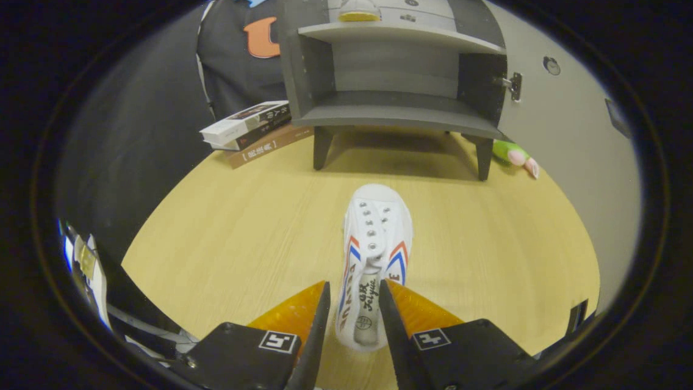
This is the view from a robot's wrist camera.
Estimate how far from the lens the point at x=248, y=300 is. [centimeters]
18.3 centimeters
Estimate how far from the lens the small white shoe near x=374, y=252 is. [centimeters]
17.0 centimeters
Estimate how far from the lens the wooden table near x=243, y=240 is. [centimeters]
26.4 centimeters
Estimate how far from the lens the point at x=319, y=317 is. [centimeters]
9.1 centimeters
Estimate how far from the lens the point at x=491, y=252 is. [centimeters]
21.0 centimeters
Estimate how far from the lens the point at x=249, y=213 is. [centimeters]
31.3 centimeters
